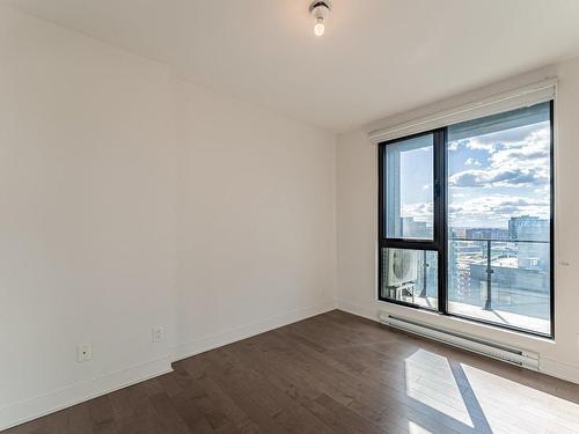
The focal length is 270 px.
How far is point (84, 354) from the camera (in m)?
1.976
